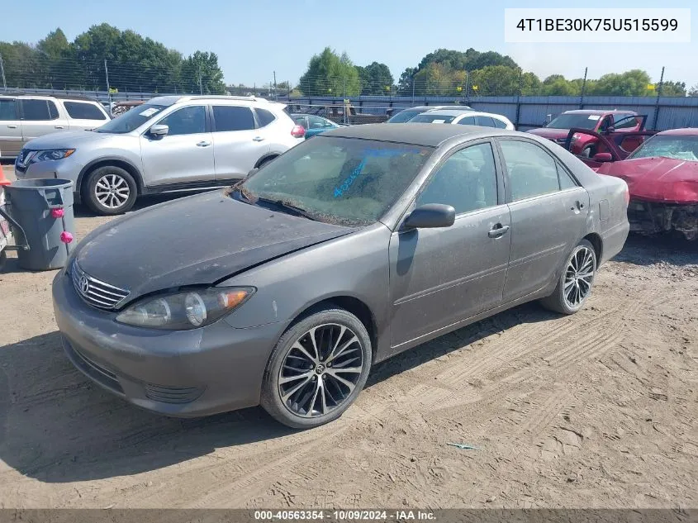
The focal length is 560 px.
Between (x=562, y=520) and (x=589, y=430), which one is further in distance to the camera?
(x=589, y=430)

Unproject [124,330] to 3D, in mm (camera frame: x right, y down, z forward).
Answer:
(-1150, 351, 2883)

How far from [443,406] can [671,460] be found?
1292 mm

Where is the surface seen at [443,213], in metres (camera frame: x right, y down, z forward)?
(0.57, -0.29, 3.43)

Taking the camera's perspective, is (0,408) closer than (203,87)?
Yes

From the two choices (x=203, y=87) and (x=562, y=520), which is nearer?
(x=562, y=520)

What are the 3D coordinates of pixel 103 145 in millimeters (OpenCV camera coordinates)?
(-3575, -1685, 8211)

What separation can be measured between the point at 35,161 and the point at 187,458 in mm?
6803

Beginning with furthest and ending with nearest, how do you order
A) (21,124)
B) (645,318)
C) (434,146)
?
1. (21,124)
2. (645,318)
3. (434,146)

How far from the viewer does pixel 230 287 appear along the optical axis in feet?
9.55

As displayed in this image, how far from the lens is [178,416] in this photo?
288cm

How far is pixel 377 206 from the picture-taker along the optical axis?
3631 mm

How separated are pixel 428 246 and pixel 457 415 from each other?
1.07 m

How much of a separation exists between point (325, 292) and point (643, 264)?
5.24 m

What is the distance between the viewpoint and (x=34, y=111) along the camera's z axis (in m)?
13.3

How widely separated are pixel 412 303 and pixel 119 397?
181 cm

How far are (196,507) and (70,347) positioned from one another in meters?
1.32

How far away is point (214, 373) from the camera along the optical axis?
2.85 meters

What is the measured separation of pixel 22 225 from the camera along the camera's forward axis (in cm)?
573

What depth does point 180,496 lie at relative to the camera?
2732 millimetres

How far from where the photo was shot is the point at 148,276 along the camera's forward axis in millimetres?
3020

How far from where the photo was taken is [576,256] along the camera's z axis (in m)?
5.00

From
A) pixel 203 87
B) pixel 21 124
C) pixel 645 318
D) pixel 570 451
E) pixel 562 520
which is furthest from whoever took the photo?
pixel 203 87
